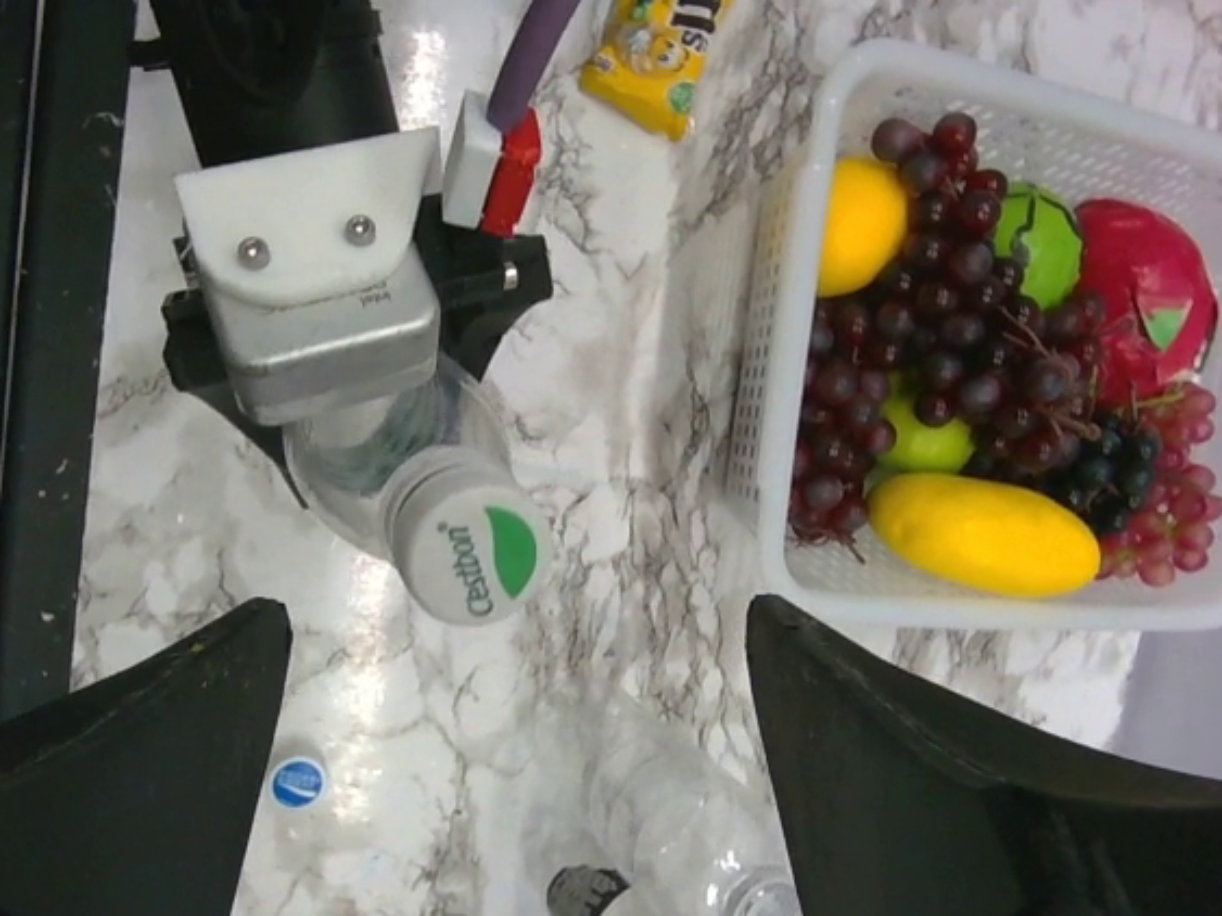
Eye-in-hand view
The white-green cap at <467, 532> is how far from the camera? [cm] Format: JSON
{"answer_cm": 16.9}
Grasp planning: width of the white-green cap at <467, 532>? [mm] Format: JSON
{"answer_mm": 35}
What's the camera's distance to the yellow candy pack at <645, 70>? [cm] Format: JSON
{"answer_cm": 42.3}
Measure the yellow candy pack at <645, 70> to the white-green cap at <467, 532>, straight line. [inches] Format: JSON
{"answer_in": 13.5}
